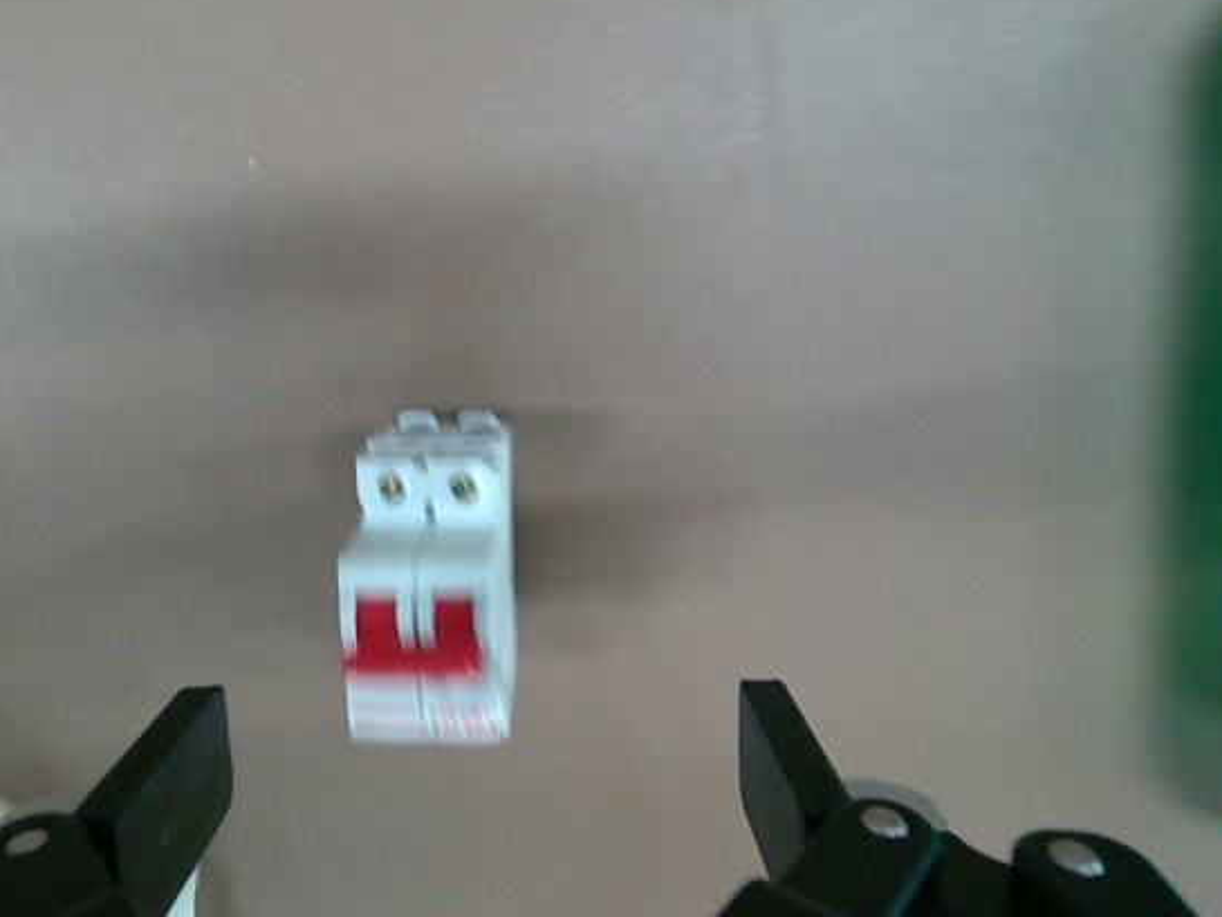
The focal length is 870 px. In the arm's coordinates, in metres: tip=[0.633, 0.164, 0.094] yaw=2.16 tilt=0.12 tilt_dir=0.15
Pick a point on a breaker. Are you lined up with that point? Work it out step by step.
Breaker: pixel (424, 570)
Spot straight below the gripper: (499, 611)
Gap right in the picture ~ -0.016 m
Gap up in the picture ~ 0.010 m
Picture right, in the arm's axes = (cos(yaw), sin(yaw)) = (cos(2.16), sin(2.16)) = (-0.556, 0.831)
Picture up, in the arm's axes = (-sin(yaw), cos(yaw)) = (-0.831, -0.556)
Move = gap right * picture right + gap up * picture up = -0.016 * (-0.556, 0.831) + 0.010 * (-0.831, -0.556) = (0.001, -0.019) m
New position = tip + move = (0.633, 0.164) + (0.001, -0.019) = (0.634, 0.145) m
Distance to move = sqrt(0.001**2 + (-0.019)**2) = 0.019 m
Lined up (within 0.02 m)? 0.019 < 0.02, so yes
